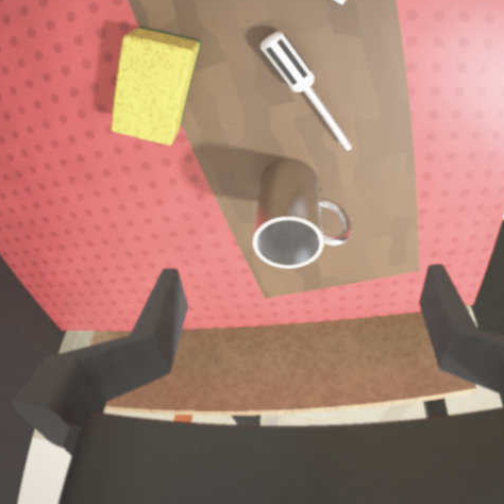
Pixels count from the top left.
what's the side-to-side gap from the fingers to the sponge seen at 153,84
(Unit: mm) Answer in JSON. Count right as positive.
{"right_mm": -131}

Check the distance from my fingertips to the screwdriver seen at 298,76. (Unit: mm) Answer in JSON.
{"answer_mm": 281}

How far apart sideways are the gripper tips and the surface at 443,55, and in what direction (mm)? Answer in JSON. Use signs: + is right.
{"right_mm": 142}

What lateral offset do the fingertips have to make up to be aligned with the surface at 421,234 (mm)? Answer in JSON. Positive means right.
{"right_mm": 161}

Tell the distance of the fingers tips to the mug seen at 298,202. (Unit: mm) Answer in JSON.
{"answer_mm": 268}

